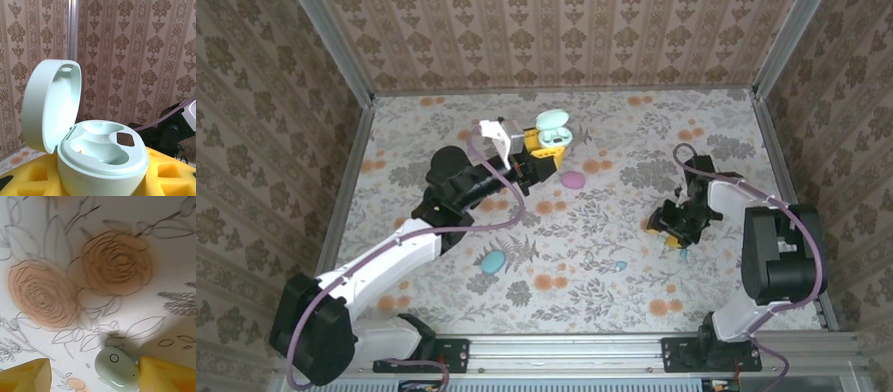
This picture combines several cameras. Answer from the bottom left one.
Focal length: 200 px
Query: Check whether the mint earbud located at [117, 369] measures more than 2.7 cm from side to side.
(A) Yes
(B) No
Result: (B) No
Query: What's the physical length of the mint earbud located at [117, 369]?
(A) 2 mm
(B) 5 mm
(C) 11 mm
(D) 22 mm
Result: (D) 22 mm
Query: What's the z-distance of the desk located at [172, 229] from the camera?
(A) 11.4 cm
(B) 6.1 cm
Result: (B) 6.1 cm
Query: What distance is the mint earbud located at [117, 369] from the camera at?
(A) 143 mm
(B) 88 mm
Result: (B) 88 mm
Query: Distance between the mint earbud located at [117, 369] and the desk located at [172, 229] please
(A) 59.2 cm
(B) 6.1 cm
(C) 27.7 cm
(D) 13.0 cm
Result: (B) 6.1 cm
